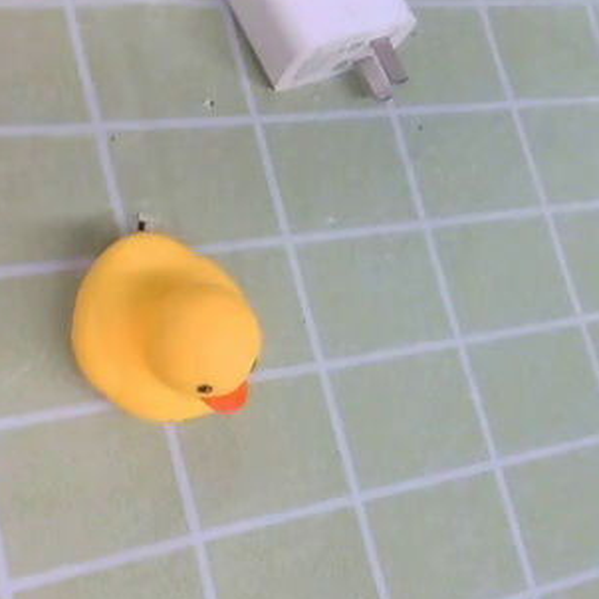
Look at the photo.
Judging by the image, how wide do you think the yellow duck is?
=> Probably around 50 mm.
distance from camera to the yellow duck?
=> It's about 293 mm away.
